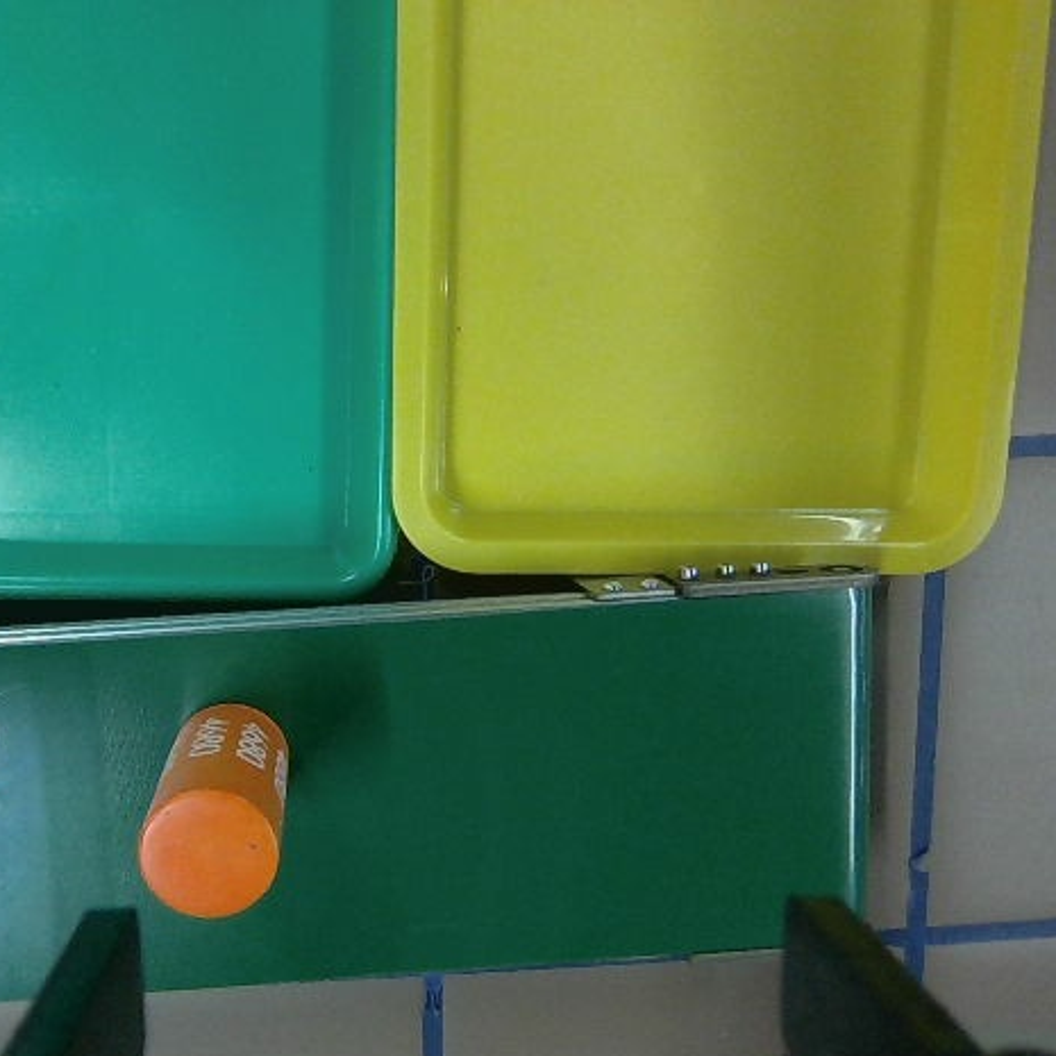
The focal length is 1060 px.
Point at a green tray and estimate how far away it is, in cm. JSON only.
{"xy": [87, 232], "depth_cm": 45.0}
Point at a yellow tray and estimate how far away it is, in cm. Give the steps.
Position in the image: (714, 237)
Endpoints: (398, 286), (1023, 286)
Size in pixels = 1023 - 398 = 625 px
Actual size: about 26.2 cm
Depth = focal length * actual size / size in pixels = 1060 * 26.2 / 625 = 44.4 cm
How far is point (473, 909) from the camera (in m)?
0.43
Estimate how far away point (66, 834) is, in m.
0.42
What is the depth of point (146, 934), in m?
0.43
